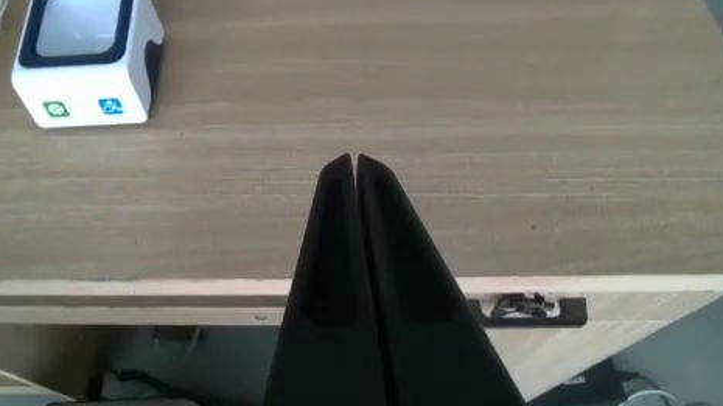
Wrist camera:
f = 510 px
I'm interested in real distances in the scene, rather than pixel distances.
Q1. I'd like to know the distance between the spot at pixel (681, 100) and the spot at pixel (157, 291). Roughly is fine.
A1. About 459 mm

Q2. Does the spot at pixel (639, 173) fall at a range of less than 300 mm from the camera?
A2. No

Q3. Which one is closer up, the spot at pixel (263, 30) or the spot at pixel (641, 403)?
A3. The spot at pixel (263, 30)

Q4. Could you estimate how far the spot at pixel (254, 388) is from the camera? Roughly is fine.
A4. About 976 mm

